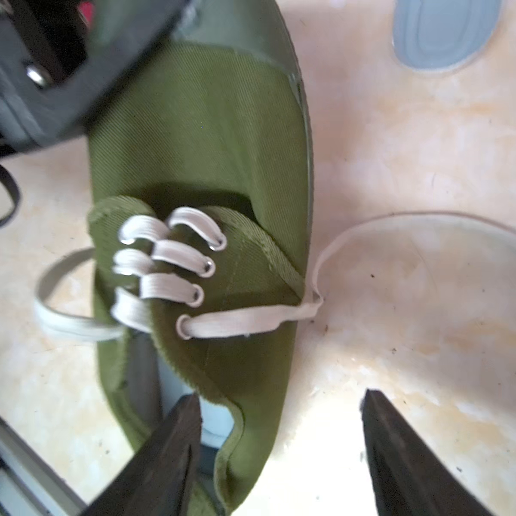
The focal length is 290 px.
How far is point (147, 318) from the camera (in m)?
0.123
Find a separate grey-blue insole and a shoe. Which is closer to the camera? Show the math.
Separate grey-blue insole: at (442, 31), depth ≈ 20.1 cm
Shoe: at (201, 149), depth ≈ 13.6 cm
Depths: 13.6 < 20.1
Answer: shoe
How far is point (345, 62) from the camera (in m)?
0.232
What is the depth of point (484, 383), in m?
0.163
